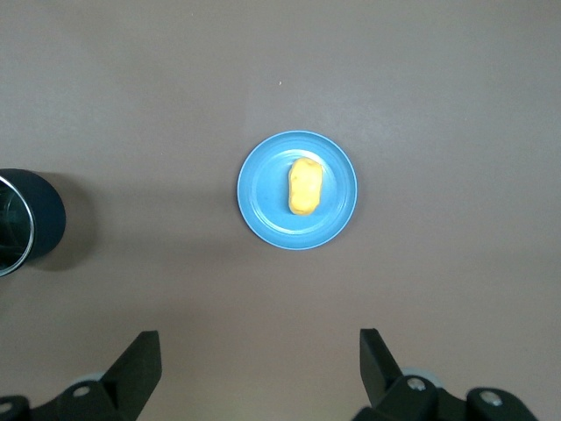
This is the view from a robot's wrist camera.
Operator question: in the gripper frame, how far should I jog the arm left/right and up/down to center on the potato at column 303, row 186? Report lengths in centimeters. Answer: right by 4.8 / up by 5.6
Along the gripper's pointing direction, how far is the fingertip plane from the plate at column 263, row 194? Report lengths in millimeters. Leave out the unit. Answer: 422
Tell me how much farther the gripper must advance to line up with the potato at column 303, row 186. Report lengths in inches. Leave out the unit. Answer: 15.0
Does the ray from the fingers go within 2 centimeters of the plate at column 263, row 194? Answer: No.
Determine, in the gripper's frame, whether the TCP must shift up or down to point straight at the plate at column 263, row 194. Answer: up
